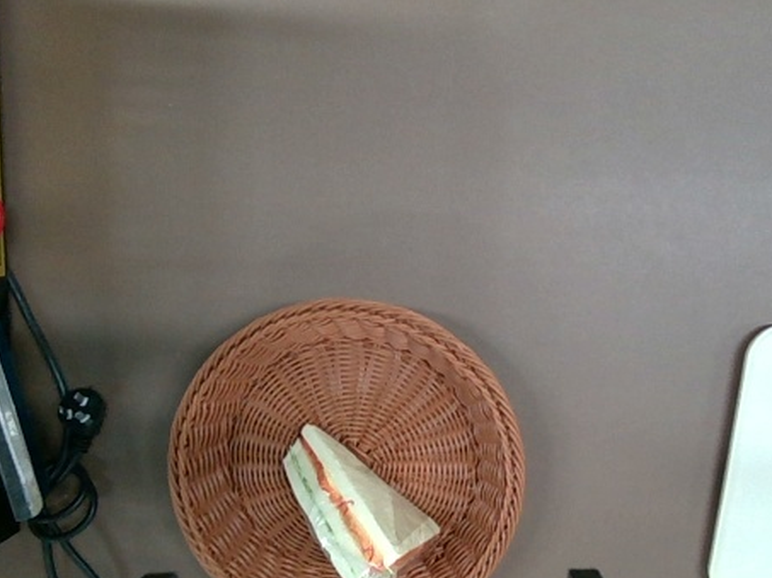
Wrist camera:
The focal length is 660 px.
The left gripper takes the sandwich and the right gripper takes the basket @ column 253, row 437, both held across their width. Which gripper is closed further, right arm or left arm?
Answer: left arm
Would a photo of the sandwich taken from the same distance as one of the basket @ column 253, row 437 show it smaller?
Answer: yes
